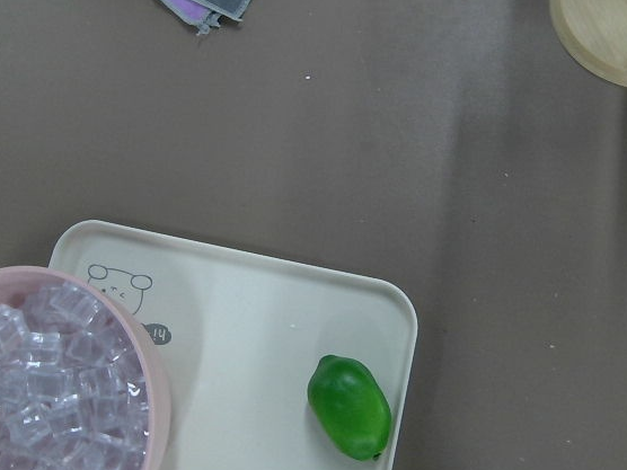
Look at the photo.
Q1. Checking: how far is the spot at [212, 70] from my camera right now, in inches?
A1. The spot at [212, 70] sits about 18.3 inches away.

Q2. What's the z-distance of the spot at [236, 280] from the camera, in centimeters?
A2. 42.3 centimeters or so.

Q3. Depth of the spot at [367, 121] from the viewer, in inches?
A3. It's 17.0 inches away.

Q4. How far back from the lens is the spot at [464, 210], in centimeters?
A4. 40.3 centimeters from the camera.

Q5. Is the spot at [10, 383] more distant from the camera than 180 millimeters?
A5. yes

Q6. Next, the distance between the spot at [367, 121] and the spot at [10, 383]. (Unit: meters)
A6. Looks like 0.332 meters.

